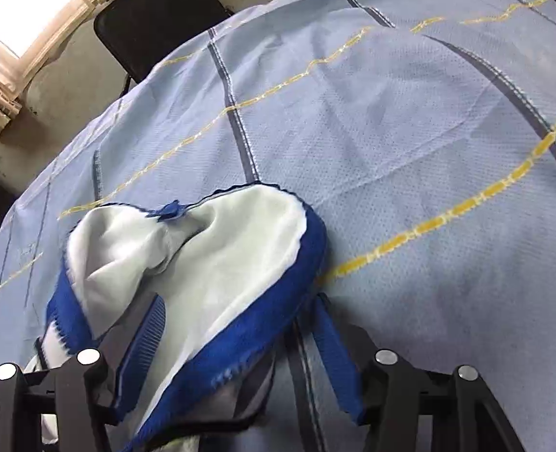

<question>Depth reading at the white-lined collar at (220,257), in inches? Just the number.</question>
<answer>5.9</answer>
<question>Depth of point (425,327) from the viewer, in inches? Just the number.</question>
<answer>4.1</answer>
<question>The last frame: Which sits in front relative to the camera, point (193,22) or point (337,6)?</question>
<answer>point (337,6)</answer>
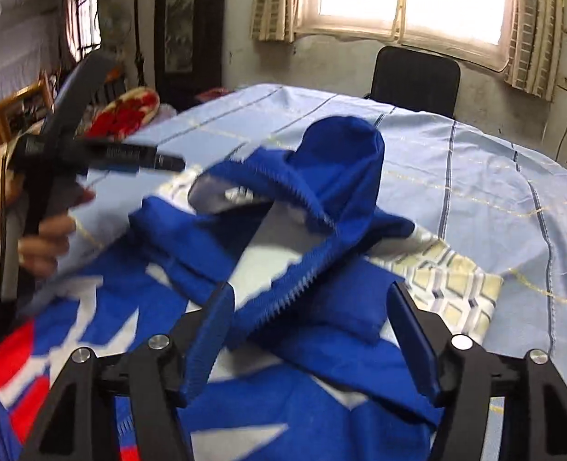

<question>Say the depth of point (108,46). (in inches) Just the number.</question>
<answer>73.2</answer>
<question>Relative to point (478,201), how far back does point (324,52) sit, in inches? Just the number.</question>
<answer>38.0</answer>
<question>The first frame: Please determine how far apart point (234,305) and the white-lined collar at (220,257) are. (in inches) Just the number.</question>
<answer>1.9</answer>
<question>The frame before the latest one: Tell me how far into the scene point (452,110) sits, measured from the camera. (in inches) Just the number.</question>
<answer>5.4</answer>
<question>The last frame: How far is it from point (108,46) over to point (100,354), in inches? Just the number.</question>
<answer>114.0</answer>
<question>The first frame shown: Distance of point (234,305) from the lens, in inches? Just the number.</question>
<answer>4.1</answer>
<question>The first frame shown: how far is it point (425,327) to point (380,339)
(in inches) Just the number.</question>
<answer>0.8</answer>
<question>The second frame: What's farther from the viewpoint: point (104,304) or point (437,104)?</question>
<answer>point (437,104)</answer>
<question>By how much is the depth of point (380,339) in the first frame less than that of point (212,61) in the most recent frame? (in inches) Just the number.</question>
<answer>57.6</answer>
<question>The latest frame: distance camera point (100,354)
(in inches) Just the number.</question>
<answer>6.7</answer>
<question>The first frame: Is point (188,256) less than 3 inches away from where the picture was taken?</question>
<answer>Nope.</answer>
